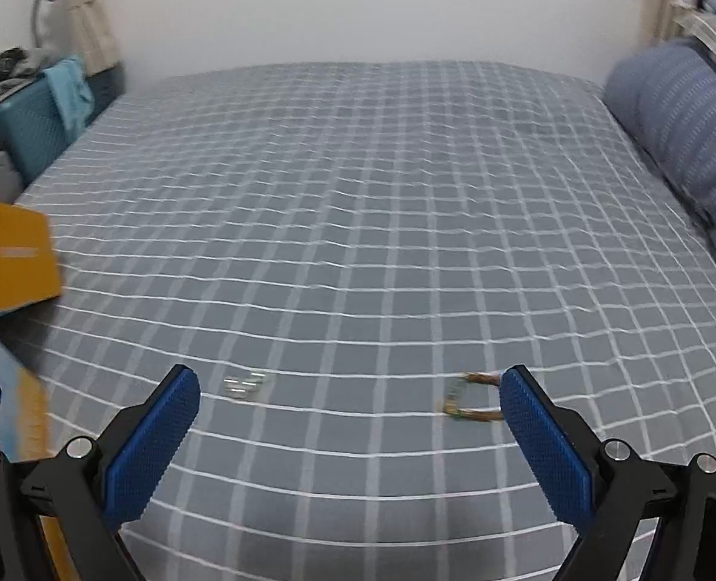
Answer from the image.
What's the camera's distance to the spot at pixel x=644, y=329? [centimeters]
Approximately 33.0cm
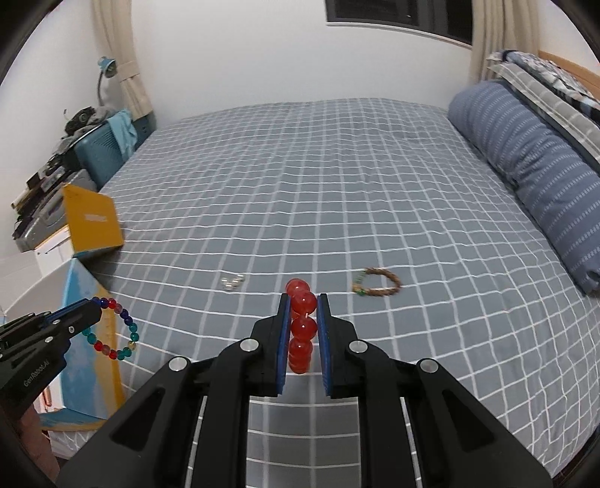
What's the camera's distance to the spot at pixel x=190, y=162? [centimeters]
Approximately 67.8cm
